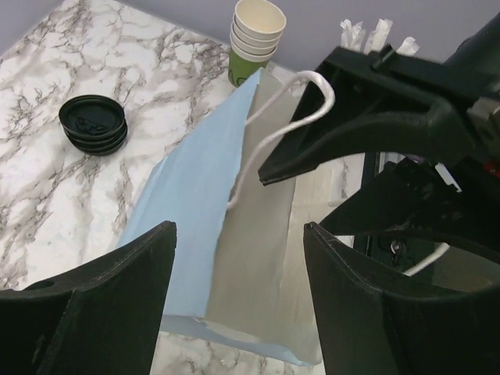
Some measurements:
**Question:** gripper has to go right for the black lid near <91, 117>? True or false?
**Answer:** False.

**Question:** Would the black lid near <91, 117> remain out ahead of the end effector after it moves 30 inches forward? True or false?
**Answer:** False.

